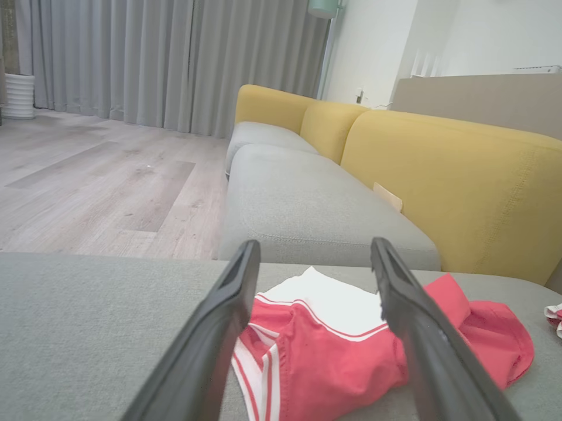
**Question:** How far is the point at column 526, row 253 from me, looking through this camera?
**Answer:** Maybe 64.8 cm.

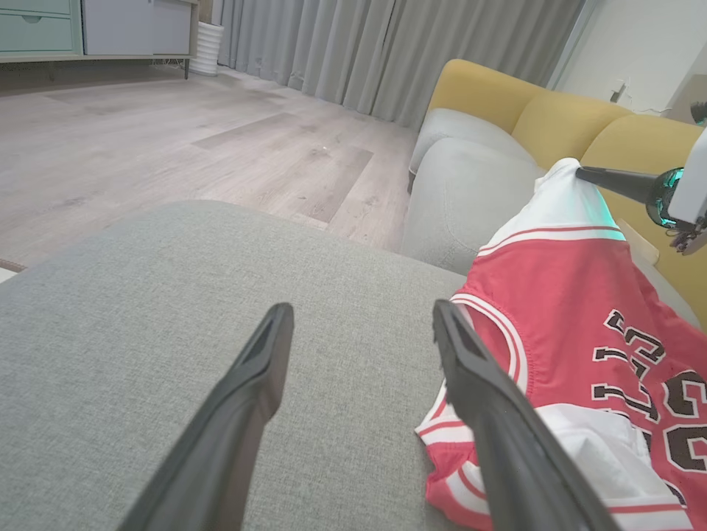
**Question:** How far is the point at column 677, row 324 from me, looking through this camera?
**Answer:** Maybe 28.7 cm.

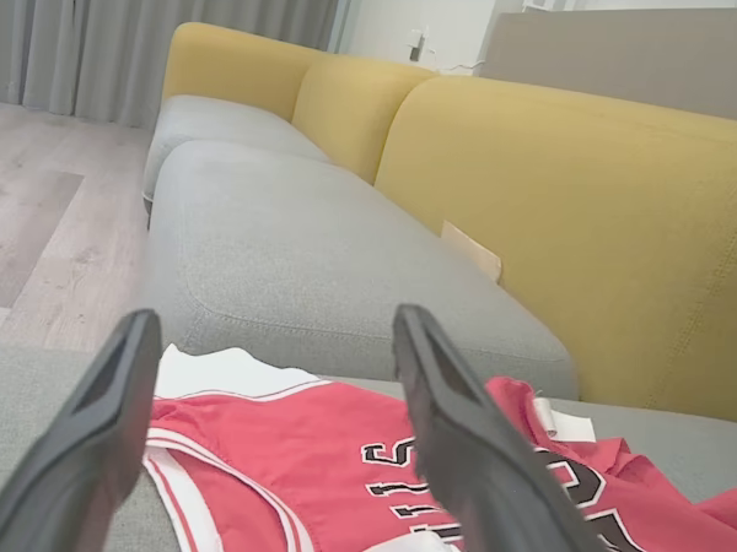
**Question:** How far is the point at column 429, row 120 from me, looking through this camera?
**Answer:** Maybe 151.1 cm.

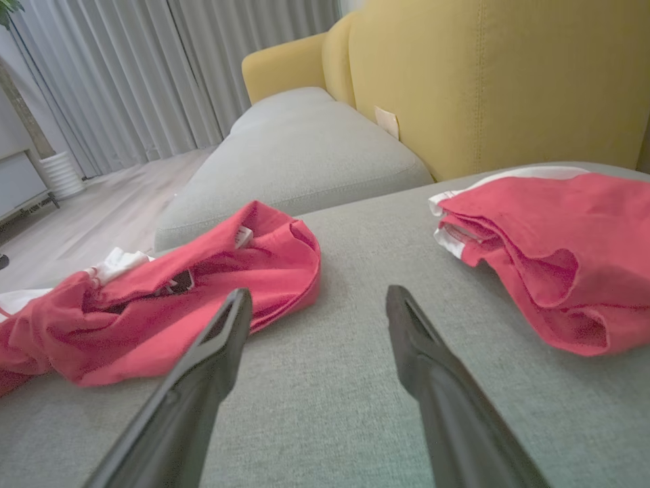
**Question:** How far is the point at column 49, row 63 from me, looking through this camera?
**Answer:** Maybe 310.6 cm.

